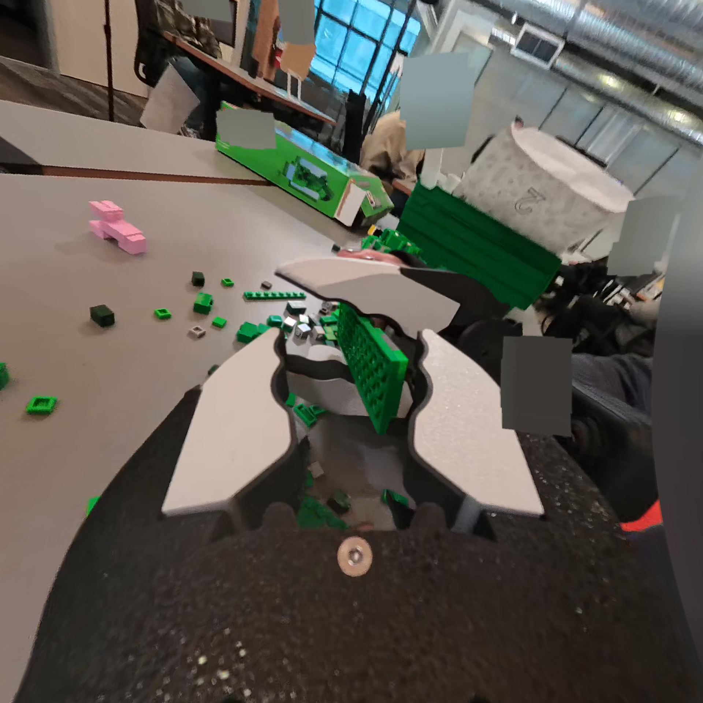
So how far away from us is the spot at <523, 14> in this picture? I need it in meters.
Approx. 3.86 m.
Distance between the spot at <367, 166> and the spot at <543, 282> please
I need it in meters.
Approx. 1.88 m.
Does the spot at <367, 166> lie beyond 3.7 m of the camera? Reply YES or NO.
NO.
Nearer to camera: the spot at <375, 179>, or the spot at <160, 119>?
The spot at <375, 179>.
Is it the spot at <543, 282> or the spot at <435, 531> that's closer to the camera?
The spot at <435, 531>.
